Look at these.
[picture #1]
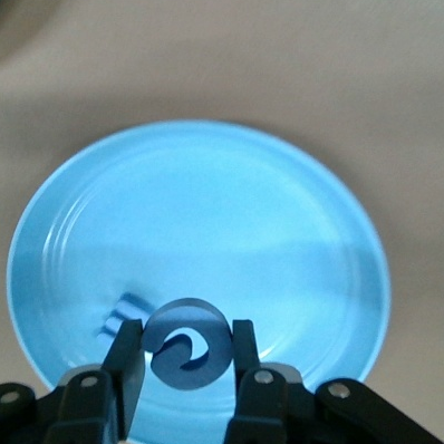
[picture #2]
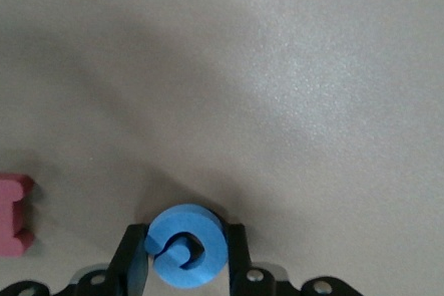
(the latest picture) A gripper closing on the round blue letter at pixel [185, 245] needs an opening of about 30 millimeters.
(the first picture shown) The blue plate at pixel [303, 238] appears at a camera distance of 229 millimeters.
